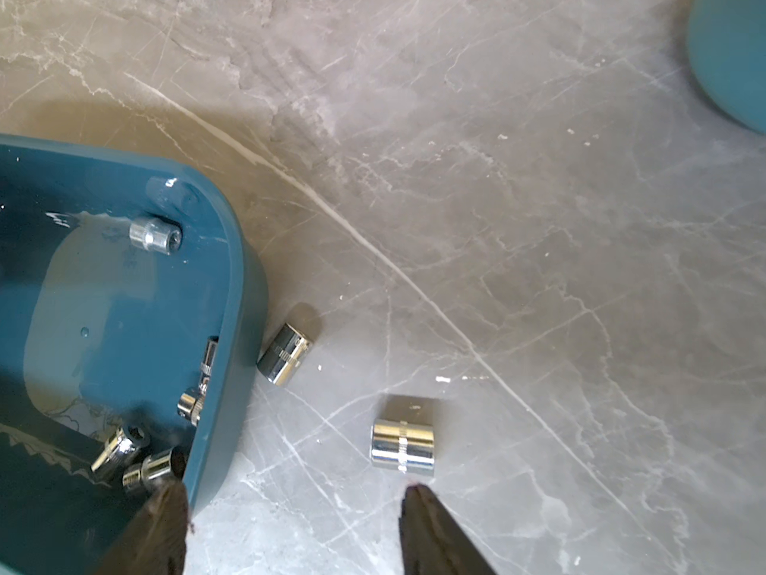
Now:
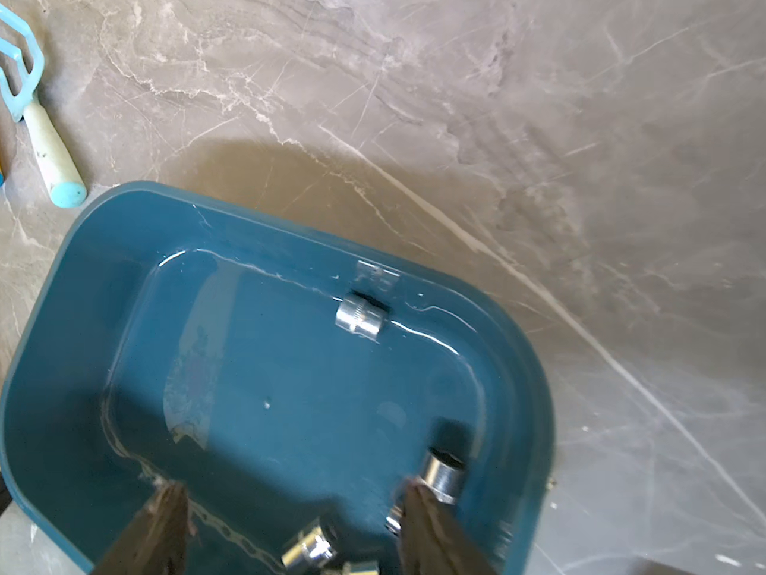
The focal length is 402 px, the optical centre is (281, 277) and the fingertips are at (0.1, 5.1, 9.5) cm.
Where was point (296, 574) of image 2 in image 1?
[104, 475]
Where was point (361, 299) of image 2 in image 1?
[152, 218]
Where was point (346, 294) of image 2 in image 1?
[138, 215]
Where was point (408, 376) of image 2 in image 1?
[199, 281]
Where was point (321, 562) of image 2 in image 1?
[126, 459]
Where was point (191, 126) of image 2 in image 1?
[10, 90]
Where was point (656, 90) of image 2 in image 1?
[385, 6]
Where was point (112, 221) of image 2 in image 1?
out of view
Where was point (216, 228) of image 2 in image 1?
[20, 170]
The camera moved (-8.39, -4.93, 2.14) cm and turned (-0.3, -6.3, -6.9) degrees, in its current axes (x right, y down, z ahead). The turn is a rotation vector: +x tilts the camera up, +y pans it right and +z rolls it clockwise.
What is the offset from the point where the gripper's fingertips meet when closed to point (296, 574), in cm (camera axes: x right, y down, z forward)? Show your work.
Same point in image 1: (104, 475)
Lens distortion: small
With the camera's turn undone = (104, 475) rotated by (0.3, 6.3, 6.9) degrees = (134, 445)
Disparity in x = 134 - 296 = -162 px
Pixels from centre = 134 - 281 = -147 px
Depth = (focal length * move right - pixels from centre * move ahead) / disparity = (402 * (-8.39) - (-147) * 2.14) / (-162) = (-3372.78 - (-314.58)) / (-162) = -3058.2 / (-162) = 18.9 cm
Right of the camera ~ 0.7 cm
Down from the camera ~ 13.0 cm
Offset = (right, down, depth) - fingertips = (0.7, 13.0, 18.9) - (0.1, 5.1, 9.5) = (0.6, 7.9, 9.4) cm
Between the fingers? no
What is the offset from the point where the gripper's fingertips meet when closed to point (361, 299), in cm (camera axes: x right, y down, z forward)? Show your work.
Same point in image 1: (152, 218)
Lens distortion: small
With the camera's turn undone = (152, 218) rotated by (0.3, 6.3, 6.9) degrees = (207, 205)
Disparity in x = 207 - 361 = -154 px
Pixels from centre = 207 - 281 = -74 px
Depth = (focal length * move right - pixels from centre * move ahead) / disparity = (402 * (-8.39) - (-74) * 2.14) / (-154) = (-3372.78 - (-158.36)) / (-154) = -3214.42 / (-154) = 20.9 cm
Right of the camera = (x - centre x) * depth / focal length = (361 - 281) * 20.9 / 402 = 4.2 cm
Down from the camera = (y - centre y) * depth / focal length = (299 - 277) * 20.9 / 402 = 1.1 cm
Offset = (right, down, depth) - fingertips = (4.2, 1.1, 20.9) - (0.1, 5.1, 9.5) = (4.1, -4.0, 11.4) cm
Between the fingers? no
